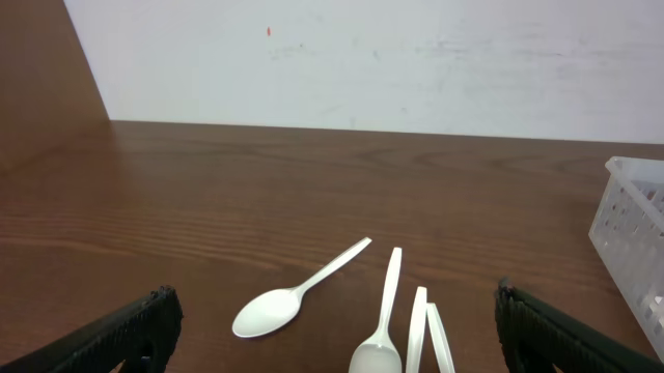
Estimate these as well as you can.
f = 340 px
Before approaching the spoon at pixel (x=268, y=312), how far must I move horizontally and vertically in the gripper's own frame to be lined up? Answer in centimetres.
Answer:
left: 5.3 / down: 14.1
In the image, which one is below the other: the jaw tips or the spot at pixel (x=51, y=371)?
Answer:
the spot at pixel (x=51, y=371)
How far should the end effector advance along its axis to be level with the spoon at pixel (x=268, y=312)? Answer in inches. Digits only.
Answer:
5.2
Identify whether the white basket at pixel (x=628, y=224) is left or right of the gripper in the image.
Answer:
right
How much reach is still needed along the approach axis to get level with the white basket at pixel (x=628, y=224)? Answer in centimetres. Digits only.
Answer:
18.0
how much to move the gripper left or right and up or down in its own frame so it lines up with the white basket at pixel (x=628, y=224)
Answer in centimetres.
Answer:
right: 26.0 / down: 8.7
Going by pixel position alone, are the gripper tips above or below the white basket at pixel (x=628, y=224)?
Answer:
below
